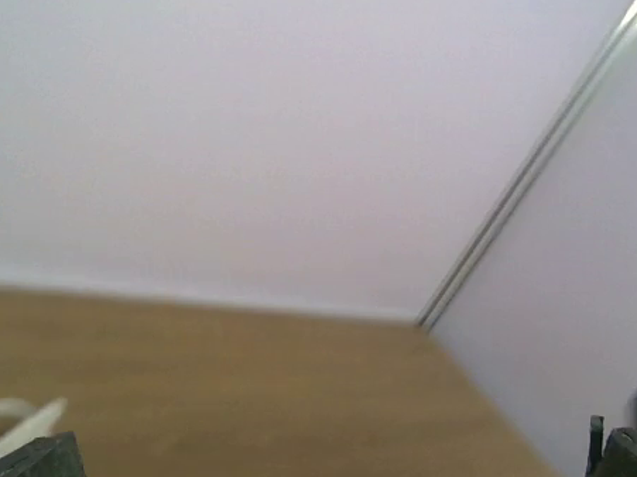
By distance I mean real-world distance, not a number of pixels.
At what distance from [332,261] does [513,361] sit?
1.164ft

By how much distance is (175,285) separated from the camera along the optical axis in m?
0.737

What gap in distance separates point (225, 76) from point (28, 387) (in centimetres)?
36.5

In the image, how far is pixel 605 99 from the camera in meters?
0.869

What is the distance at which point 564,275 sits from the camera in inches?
34.42

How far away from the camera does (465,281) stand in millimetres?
1016

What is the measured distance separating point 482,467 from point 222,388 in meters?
0.365

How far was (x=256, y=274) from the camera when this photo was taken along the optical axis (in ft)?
2.610

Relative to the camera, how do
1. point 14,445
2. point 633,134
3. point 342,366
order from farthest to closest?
1. point 633,134
2. point 342,366
3. point 14,445

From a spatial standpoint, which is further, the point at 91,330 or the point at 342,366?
the point at 342,366

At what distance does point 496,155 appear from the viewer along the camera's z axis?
900 millimetres

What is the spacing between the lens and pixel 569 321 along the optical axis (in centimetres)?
85.3

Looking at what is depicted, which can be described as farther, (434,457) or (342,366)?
(342,366)

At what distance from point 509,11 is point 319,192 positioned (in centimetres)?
34.9

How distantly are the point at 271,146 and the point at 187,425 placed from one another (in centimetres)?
34.0

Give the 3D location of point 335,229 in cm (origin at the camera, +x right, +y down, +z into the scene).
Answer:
(2.6, -1.3, 82.1)

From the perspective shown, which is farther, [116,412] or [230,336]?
[230,336]

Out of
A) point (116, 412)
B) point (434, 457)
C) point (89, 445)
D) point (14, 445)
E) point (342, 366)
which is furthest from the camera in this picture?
point (342, 366)

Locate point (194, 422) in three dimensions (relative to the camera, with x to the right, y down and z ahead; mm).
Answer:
(-124, 184, 546)

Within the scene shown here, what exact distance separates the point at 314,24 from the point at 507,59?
12.66 inches

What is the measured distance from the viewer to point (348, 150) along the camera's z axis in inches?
29.43

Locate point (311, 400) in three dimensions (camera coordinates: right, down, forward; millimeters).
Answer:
(-8, 197, 666)

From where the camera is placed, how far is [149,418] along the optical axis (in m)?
0.525
